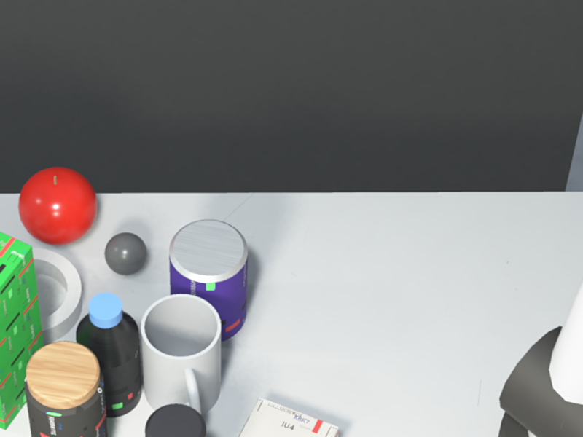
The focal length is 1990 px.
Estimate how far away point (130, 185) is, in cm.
243.1
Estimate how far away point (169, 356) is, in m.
1.793
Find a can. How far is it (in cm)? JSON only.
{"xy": [212, 269], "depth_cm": 184.4}
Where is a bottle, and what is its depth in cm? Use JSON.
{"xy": [114, 352], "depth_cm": 179.2}
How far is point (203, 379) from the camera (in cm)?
183.0
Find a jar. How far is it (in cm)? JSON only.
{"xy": [65, 392], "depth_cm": 171.1}
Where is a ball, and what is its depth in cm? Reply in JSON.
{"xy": [125, 253], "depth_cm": 194.2}
